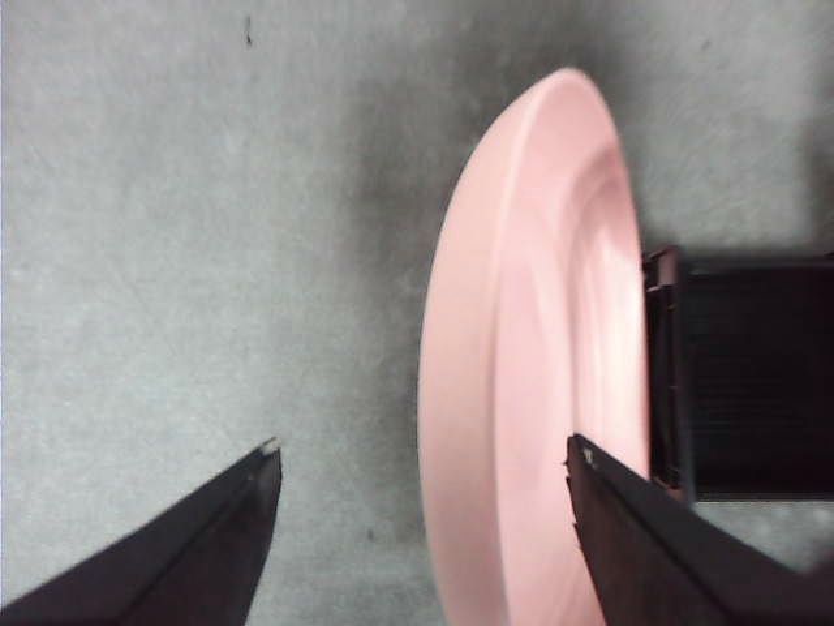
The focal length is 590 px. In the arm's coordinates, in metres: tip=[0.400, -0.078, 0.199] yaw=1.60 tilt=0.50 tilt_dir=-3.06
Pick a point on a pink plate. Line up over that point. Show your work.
Pink plate: at (534, 355)
Where the gripper would land: (432, 451)
Offset right in the picture ≈ 0.039 m
Offset up in the picture ≈ 0.029 m
Picture right, in the arm's axes = (cos(yaw), sin(yaw)) = (cos(1.60), sin(1.60)) = (-0.029, 1.000)
Picture up, in the arm's axes = (-sin(yaw), cos(yaw)) = (-1.000, -0.029)
Move = offset right * picture right + offset up * picture up = 0.039 * (-0.029, 1.000) + 0.029 * (-1.000, -0.029) = (-0.030, 0.038) m
Goal = tip + move = (0.400, -0.078) + (-0.030, 0.038) = (0.370, -0.040) m
Distance to move = sqrt((-0.030)^2 + 0.038^2) = 0.048 m
Lined up already (within 0.02 m)? 0.048 >= 0.02, so no
